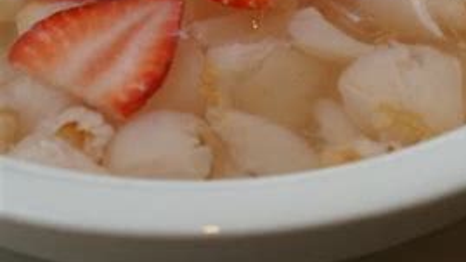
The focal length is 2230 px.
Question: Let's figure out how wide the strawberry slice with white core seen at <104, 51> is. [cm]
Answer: Approx. 2.3cm

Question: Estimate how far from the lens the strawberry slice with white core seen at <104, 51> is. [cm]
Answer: Approx. 43.2cm

